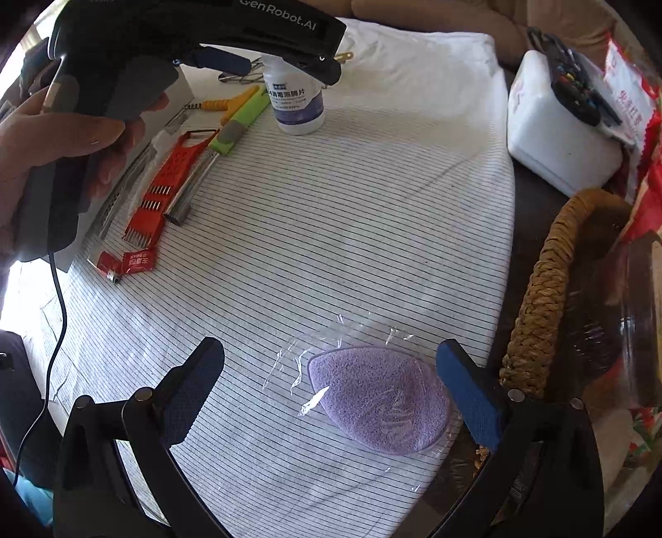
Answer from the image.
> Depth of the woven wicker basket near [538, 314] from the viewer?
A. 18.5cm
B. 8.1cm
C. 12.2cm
B.
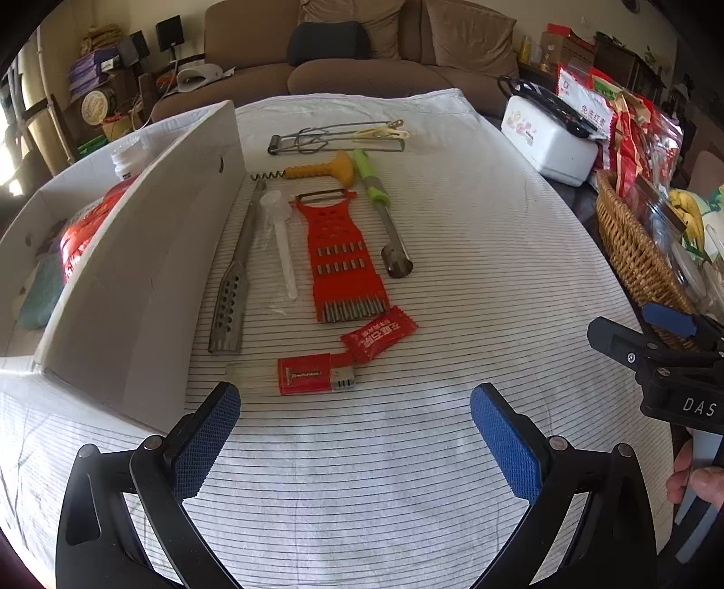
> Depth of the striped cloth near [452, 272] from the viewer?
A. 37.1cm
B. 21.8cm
B.
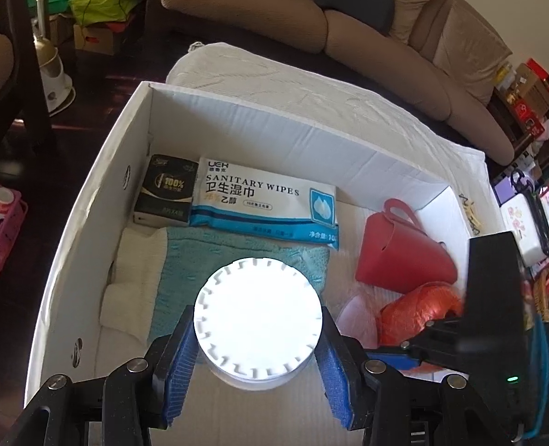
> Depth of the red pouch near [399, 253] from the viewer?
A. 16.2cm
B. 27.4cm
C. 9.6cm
B.
